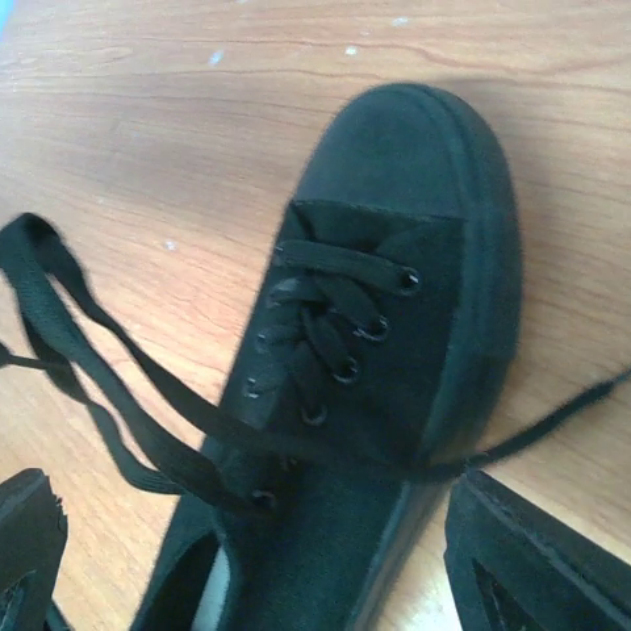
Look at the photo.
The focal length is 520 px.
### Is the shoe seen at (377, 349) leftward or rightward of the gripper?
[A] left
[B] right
B

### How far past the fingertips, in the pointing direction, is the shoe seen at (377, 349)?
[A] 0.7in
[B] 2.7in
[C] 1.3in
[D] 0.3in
B

